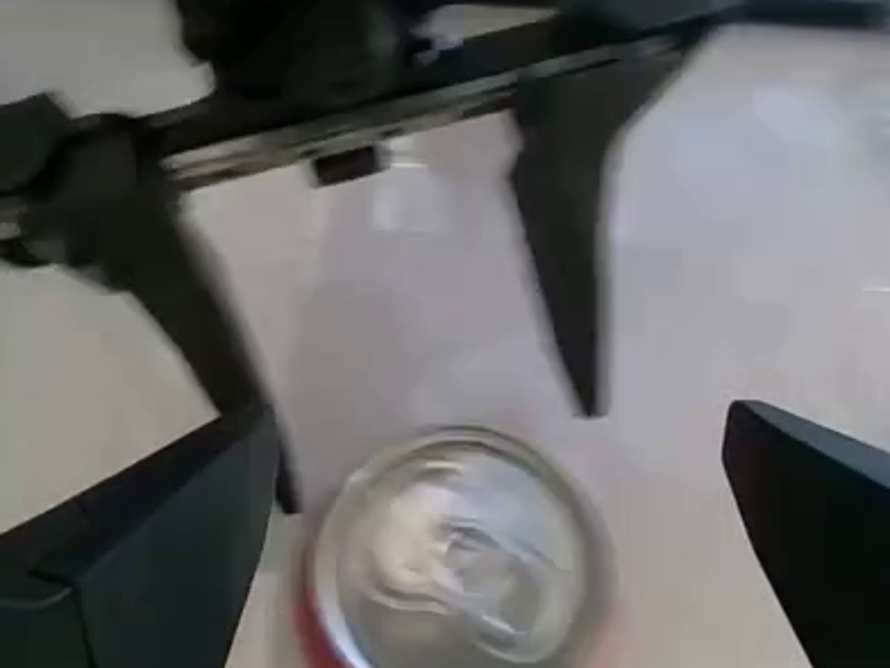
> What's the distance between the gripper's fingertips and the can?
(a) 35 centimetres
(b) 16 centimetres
(b)
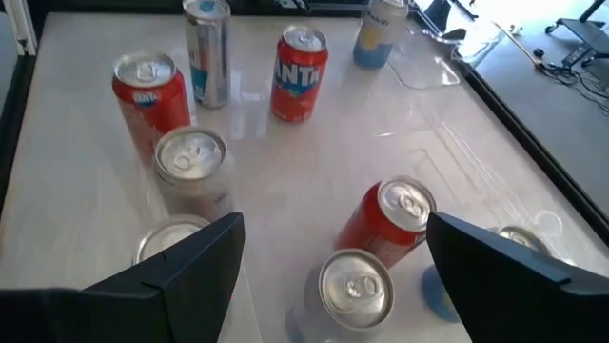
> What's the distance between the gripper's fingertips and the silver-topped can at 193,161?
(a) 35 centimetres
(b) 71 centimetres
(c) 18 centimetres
(c)
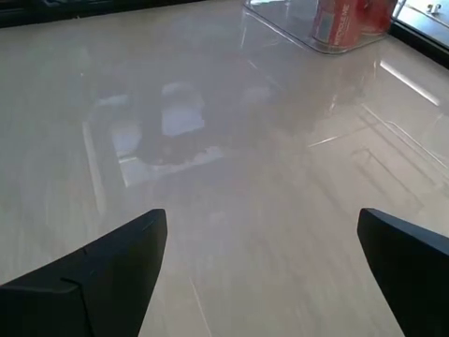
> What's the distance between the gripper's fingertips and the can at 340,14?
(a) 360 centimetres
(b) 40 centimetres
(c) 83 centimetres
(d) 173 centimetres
(b)
